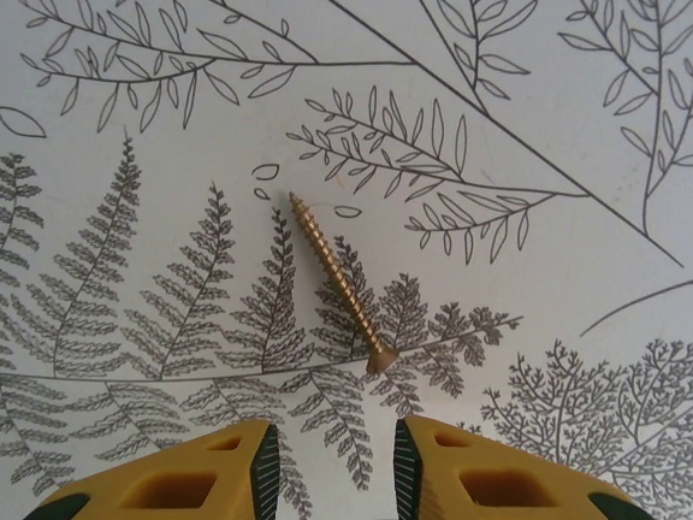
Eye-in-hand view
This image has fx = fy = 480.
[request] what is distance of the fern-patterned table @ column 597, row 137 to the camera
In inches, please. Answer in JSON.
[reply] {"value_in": 3.4}
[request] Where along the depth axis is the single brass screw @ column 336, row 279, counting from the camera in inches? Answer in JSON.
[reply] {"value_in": 3.6}
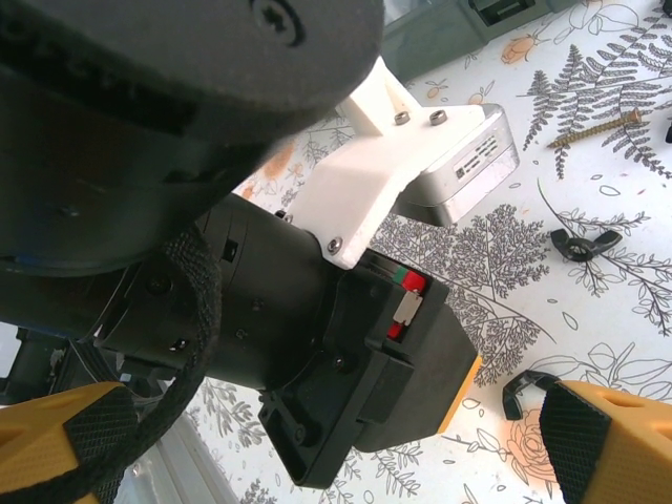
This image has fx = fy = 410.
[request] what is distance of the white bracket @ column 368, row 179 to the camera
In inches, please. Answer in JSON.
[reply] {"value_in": 5.2}
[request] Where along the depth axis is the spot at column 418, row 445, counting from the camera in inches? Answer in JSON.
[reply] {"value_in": 7.9}
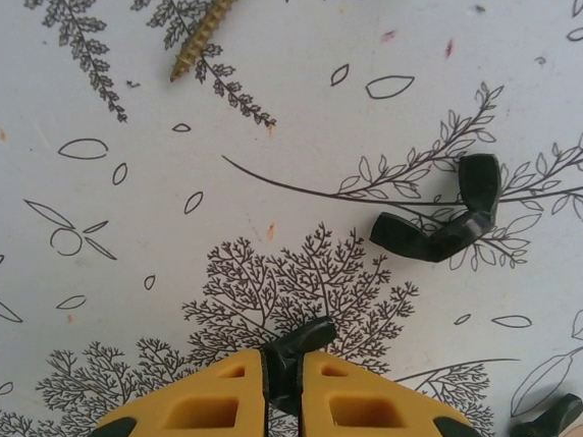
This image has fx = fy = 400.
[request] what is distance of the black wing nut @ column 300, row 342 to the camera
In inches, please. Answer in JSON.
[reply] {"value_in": 3.5}
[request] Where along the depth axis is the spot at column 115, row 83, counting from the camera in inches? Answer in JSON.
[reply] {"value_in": 2.9}
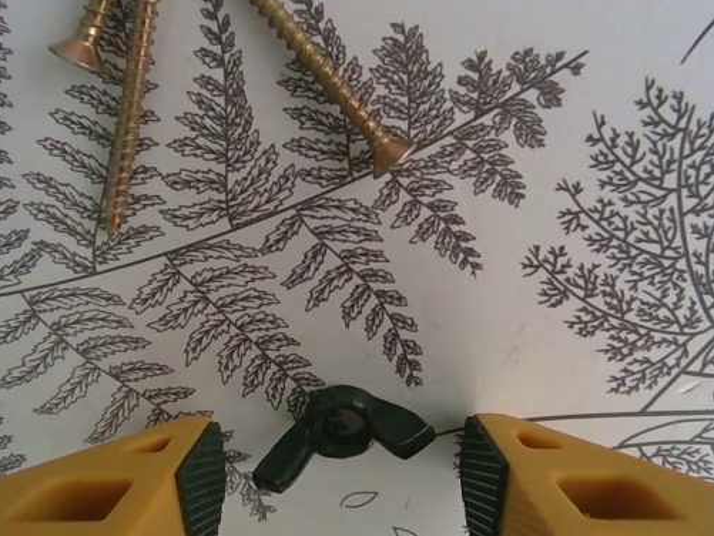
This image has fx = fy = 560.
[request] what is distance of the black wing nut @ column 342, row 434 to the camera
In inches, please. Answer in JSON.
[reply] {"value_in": 3.7}
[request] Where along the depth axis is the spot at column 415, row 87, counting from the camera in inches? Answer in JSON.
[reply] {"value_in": 3.0}
